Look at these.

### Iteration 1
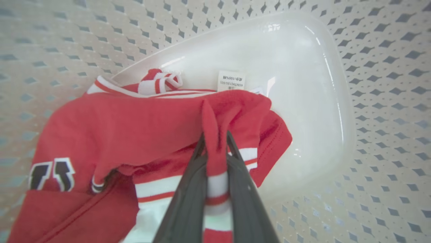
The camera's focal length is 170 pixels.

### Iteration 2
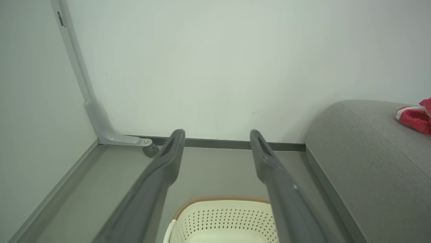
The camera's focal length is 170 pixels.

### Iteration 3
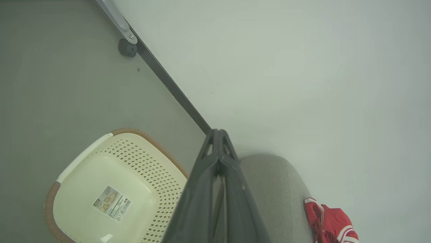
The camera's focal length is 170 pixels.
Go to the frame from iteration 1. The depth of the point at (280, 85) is 201mm.

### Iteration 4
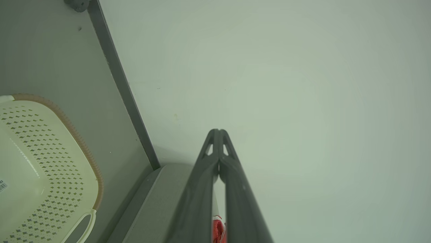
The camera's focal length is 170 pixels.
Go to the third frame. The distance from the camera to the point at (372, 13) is 412mm.
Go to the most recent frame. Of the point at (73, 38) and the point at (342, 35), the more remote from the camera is the point at (73, 38).
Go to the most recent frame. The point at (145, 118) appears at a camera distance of 682mm.
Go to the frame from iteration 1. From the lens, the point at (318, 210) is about 143mm away.
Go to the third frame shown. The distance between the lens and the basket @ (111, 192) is 429mm.
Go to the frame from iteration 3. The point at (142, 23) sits 573mm from the camera.
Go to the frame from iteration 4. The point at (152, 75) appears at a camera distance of 580mm.
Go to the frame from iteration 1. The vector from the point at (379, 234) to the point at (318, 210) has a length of 43mm.
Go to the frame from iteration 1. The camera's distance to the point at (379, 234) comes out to 106mm.
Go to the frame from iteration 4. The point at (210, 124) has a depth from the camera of 666mm.
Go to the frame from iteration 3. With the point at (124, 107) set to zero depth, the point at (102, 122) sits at -69mm.
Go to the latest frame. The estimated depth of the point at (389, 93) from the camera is 400mm.
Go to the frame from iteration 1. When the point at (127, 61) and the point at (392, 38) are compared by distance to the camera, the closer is the point at (392, 38).
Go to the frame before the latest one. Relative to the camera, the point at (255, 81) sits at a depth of 609mm.
